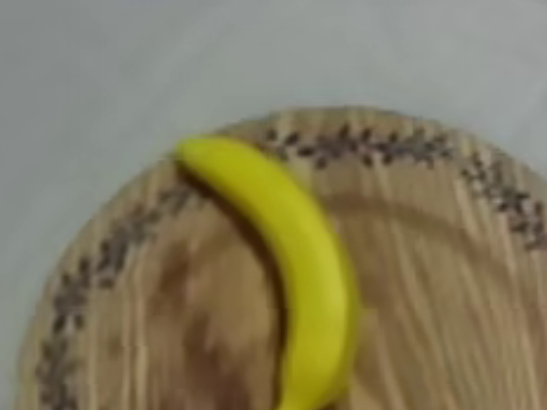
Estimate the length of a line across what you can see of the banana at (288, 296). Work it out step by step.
Real span ≈ 14.3 cm
Opposite edges: (246, 144), (319, 408)
Span in pixels = √((319 - 246)² + (408 - 144)²) = 274 px
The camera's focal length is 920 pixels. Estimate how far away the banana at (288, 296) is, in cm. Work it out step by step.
Distance from the camera = focal length · real span / span in pixels = 920 · 14.3 / 274 = 48.0 cm
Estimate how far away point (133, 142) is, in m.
0.509
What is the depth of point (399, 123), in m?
0.471
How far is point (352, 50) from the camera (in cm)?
49.9
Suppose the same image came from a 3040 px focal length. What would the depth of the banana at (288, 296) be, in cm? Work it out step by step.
Distance from the camera = focal length · real span / span in pixels = 3040 · 14.3 / 274 = 158.7 cm
